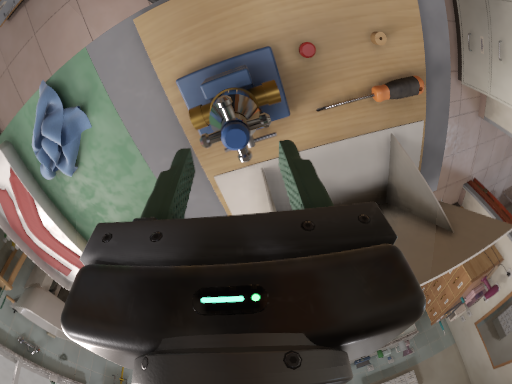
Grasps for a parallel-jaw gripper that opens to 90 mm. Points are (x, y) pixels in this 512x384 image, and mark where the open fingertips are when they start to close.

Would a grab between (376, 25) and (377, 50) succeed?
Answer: Yes

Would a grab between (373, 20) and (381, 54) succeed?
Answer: Yes

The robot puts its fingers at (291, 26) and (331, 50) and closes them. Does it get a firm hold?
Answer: No

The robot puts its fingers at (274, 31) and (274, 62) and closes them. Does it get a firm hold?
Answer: No

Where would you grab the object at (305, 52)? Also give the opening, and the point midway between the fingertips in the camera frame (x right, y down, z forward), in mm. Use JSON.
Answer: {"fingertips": [[304, 65], [307, 35]], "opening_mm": 46, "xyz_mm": [71, -201, 280]}

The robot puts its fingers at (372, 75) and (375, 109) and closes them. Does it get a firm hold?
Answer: Yes

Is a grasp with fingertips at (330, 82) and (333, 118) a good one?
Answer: No

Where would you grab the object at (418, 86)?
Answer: [[381, 71], [390, 108]]

